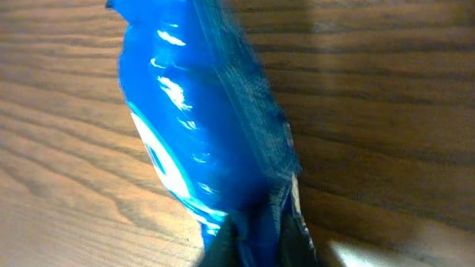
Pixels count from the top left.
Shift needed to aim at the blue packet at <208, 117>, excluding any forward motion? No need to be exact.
Left: 11 millimetres / up: 48 millimetres.
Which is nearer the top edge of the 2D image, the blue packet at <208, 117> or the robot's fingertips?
The blue packet at <208, 117>.
